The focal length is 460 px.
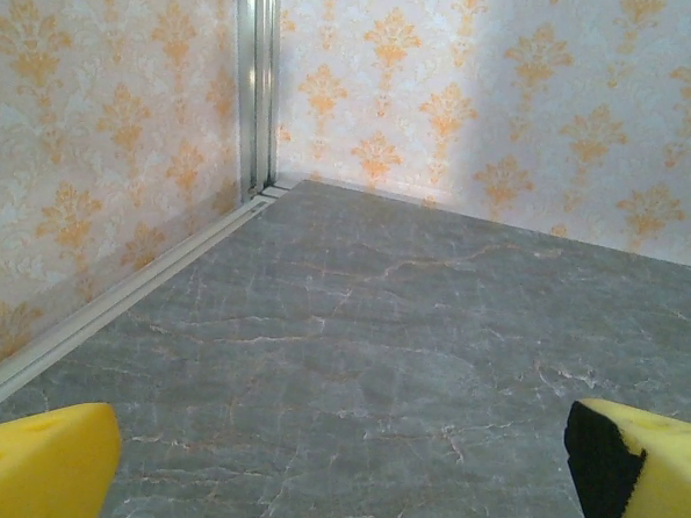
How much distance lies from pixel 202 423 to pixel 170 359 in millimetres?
54

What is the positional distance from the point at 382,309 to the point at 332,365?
70 millimetres

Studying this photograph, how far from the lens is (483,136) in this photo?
1.578ft

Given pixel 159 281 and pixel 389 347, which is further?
pixel 159 281

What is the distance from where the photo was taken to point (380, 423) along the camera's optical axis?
0.245m

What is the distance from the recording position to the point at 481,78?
0.458 meters

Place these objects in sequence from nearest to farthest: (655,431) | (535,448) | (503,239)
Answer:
(655,431) < (535,448) < (503,239)

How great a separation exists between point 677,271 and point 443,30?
1.045 ft

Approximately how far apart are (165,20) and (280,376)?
0.320 meters

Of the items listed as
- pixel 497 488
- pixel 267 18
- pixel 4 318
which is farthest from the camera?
pixel 267 18

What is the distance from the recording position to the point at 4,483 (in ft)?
0.210

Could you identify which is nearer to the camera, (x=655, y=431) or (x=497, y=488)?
(x=655, y=431)

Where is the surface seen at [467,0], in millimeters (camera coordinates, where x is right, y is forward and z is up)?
(116, 433, 245)

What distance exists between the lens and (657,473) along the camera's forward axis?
6.9 centimetres

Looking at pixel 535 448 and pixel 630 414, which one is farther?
pixel 535 448

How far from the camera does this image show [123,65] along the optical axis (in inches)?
13.99

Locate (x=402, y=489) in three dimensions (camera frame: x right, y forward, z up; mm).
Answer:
(26, 213, -107)

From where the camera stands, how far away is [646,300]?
1.242 feet

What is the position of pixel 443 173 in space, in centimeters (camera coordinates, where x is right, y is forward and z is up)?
(10.8, 51.1, 9.5)

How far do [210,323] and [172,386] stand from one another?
5.7cm

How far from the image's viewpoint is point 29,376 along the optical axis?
251 millimetres

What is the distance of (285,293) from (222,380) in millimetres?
95

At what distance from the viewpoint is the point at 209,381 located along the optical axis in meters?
0.258
